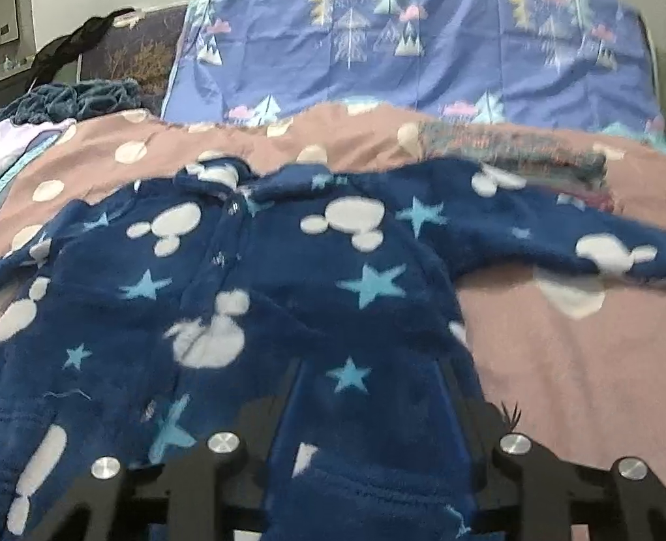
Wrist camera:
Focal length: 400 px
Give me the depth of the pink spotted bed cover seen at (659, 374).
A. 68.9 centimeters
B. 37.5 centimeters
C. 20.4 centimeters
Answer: C.
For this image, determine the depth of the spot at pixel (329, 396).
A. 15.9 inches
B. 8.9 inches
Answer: B.
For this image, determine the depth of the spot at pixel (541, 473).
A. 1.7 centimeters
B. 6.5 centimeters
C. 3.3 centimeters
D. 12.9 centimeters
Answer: B.
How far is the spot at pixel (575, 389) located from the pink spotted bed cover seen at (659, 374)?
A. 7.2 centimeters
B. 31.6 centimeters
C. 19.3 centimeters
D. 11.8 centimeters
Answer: A.
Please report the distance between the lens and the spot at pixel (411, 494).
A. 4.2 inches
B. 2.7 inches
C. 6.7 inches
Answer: C.
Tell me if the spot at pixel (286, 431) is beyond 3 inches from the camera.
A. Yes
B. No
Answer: A.
